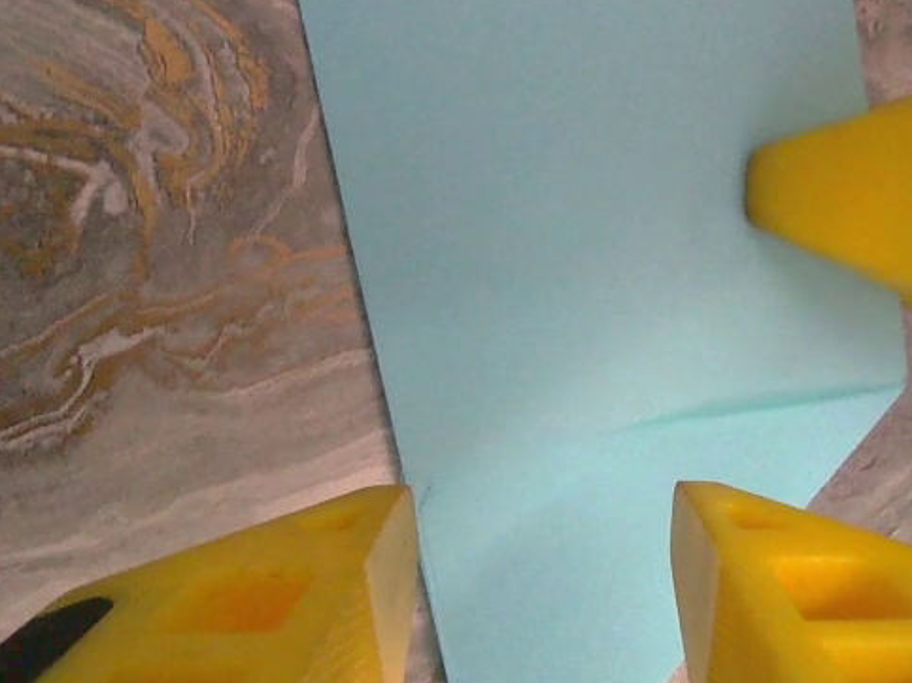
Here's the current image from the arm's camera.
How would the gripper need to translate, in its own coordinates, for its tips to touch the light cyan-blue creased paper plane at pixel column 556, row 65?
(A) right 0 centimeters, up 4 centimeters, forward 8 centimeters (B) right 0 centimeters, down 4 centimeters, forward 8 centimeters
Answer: A
